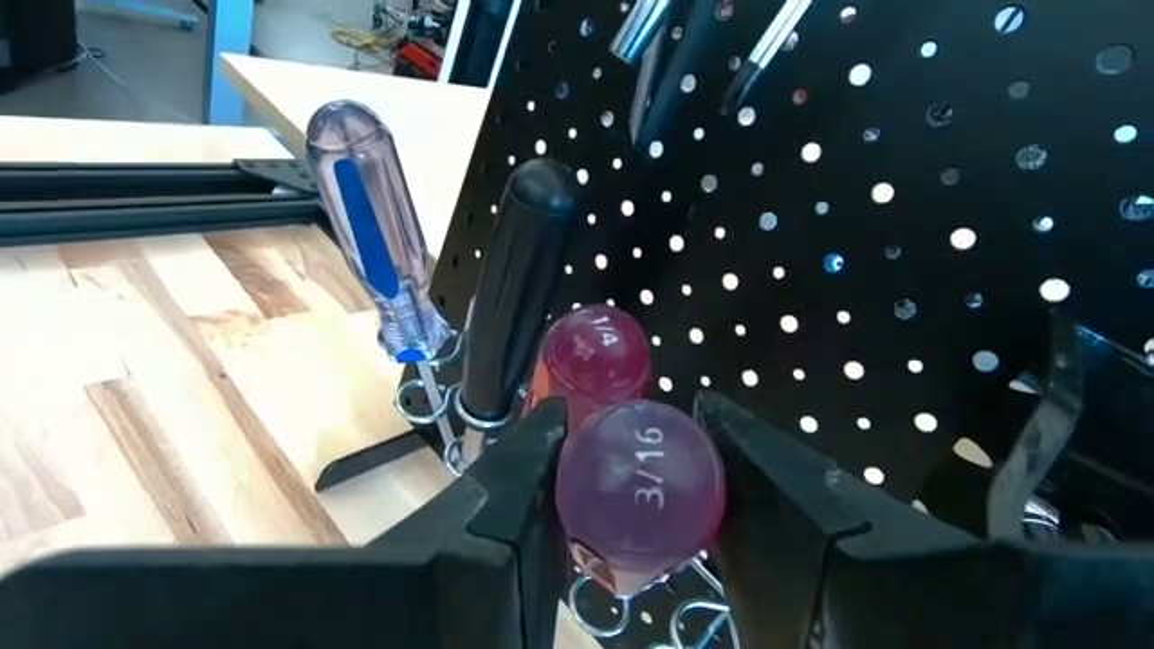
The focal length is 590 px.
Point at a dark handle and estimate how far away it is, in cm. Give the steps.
Pixel: (527, 246)
Endpoints: (479, 279), (551, 298)
Size in the image = √((551 − 479)² + (298 − 279)²) = 74 px
Real size ≈ 2.6 cm
Depth = focal length × real size ÷ size in the image = 590 × 2.6 ÷ 74 = 20.7 cm
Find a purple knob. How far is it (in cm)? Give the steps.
Pixel: (639, 469)
Endpoints: (590, 419), (683, 563)
Size in the image = √((683 − 590)² + (563 − 419)²) = 171 px
Real size ≈ 2.3 cm
Depth = focal length × real size ÷ size in the image = 590 × 2.3 ÷ 171 = 7.9 cm
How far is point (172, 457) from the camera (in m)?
0.30
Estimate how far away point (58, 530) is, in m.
0.26
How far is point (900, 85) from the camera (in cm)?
16.6
